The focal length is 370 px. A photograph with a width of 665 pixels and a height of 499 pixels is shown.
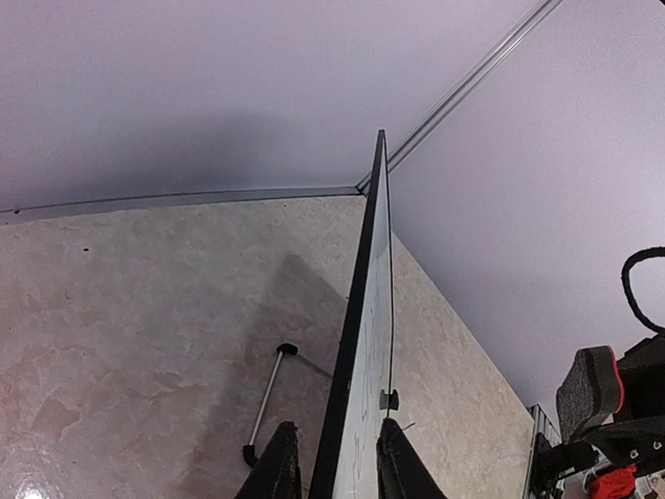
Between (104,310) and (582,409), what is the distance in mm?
373

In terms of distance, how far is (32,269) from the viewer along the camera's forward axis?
25.9 cm

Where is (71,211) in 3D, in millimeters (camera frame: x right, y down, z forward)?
(-283, -42, 331)

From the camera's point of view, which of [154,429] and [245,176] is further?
[245,176]

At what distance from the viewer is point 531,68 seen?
0.701 m

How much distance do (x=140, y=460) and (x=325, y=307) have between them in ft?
1.080

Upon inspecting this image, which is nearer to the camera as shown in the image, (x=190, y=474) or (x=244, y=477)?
(x=190, y=474)

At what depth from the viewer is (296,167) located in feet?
2.128

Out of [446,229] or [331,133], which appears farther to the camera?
[446,229]

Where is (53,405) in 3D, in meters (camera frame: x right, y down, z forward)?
(-0.212, 0.118, 0.208)

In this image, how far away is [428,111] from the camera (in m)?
0.807

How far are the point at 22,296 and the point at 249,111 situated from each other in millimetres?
339

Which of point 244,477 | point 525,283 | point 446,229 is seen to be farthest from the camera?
point 446,229

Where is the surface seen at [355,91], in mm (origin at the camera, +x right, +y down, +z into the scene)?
(37, -254, 559)

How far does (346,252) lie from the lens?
0.659 metres

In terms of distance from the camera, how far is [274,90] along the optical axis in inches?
17.33

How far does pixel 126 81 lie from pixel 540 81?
2.688ft

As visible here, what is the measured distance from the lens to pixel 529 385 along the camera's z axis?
80.2cm

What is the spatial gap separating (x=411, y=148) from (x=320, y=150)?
1.047ft

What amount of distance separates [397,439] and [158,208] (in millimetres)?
422

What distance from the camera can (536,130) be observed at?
0.724 m

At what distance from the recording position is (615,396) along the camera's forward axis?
138mm

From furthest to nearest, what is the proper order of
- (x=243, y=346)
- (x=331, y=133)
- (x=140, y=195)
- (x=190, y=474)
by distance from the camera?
(x=331, y=133) > (x=140, y=195) > (x=243, y=346) > (x=190, y=474)
